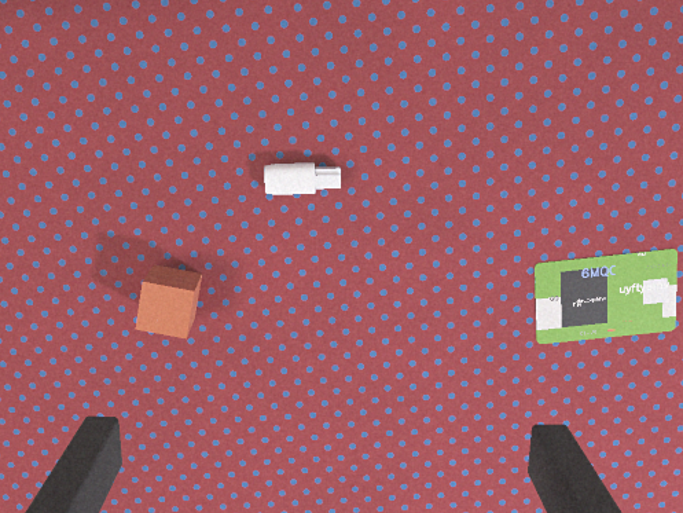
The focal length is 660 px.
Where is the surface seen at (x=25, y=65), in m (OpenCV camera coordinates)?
(-0.182, -0.110, 0.359)

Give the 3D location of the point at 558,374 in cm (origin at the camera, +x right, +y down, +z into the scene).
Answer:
(13.9, 7.5, 43.7)

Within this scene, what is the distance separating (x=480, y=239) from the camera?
40.6 centimetres

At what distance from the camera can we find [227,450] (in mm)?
443

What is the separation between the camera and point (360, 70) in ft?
1.216

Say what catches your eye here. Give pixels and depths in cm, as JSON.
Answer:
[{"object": "plug", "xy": [300, 178], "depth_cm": 37.6}, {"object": "cube", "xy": [168, 301], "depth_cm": 37.6}, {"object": "card", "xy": [606, 296], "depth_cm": 42.1}]

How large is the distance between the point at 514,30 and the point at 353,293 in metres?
0.180

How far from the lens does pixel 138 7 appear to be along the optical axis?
13.89 inches

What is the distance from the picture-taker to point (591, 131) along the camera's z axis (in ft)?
1.276

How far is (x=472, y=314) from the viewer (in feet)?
1.381

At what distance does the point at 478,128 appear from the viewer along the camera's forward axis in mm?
385

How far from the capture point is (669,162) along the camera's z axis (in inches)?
15.64
